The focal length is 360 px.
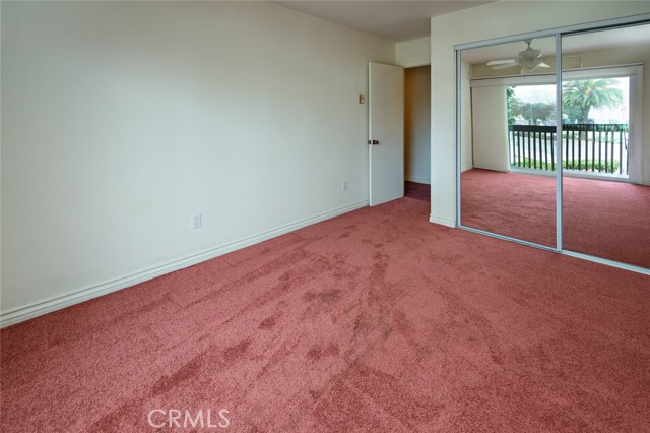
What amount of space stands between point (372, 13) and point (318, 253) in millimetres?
2609

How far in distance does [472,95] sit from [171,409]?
3869 mm

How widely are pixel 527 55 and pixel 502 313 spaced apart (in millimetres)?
2496

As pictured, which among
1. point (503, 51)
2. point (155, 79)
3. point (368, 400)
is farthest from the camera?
point (503, 51)

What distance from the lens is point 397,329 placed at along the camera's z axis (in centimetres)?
216

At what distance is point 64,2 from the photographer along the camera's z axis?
2.29 meters

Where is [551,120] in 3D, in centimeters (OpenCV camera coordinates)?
(206, -87, 329)

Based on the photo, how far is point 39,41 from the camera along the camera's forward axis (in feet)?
7.27

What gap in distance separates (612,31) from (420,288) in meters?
2.54

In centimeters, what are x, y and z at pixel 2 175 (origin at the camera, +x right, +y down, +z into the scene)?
(-193, -25, 217)

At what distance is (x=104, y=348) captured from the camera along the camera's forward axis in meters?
2.06

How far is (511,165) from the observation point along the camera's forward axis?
367 cm

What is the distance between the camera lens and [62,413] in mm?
1591

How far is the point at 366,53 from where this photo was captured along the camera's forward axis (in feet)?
15.6

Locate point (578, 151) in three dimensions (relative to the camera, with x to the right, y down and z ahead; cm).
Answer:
(221, -56, 317)

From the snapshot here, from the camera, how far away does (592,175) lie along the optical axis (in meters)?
3.17

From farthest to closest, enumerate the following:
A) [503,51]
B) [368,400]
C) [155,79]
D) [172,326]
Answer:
[503,51], [155,79], [172,326], [368,400]

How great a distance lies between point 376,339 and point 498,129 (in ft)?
9.14

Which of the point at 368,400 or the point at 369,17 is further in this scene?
the point at 369,17

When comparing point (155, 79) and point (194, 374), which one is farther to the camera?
point (155, 79)

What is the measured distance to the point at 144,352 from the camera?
201 cm

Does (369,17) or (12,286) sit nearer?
(12,286)

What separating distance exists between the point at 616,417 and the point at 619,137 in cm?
242
